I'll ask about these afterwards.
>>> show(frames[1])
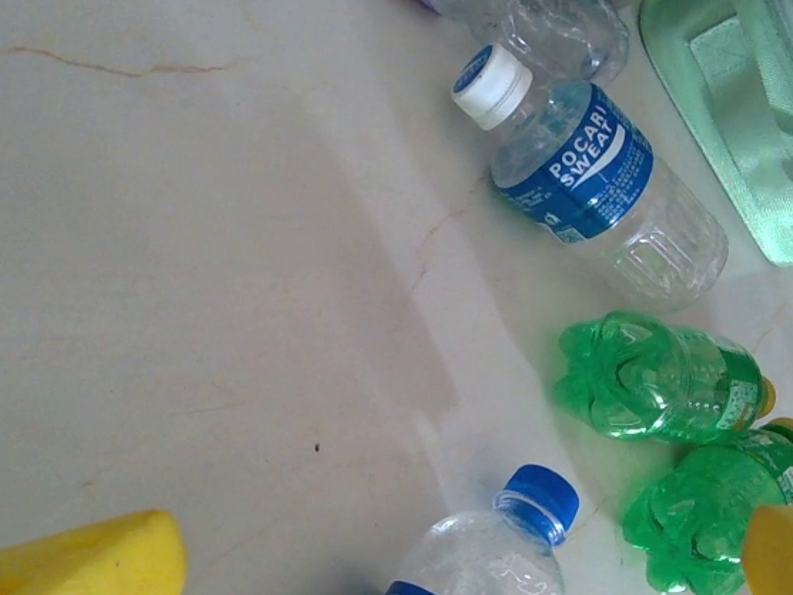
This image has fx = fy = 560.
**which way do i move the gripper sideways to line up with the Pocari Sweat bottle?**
right

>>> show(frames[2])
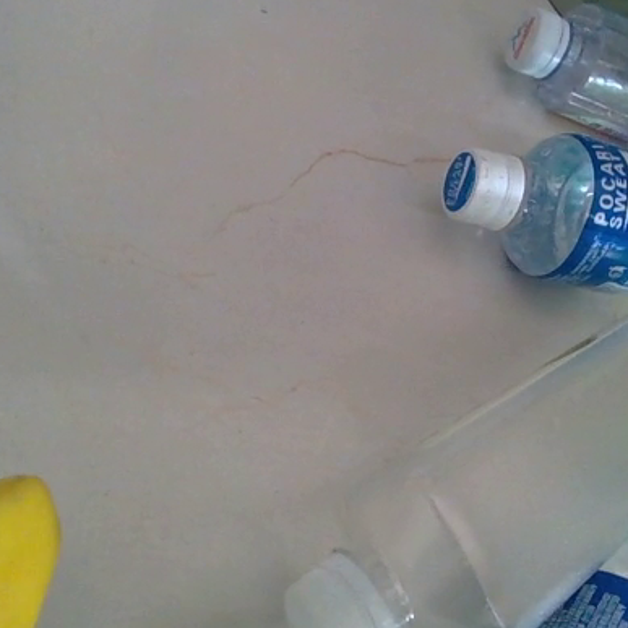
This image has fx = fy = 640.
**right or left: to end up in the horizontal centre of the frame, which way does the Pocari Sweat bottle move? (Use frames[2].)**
left

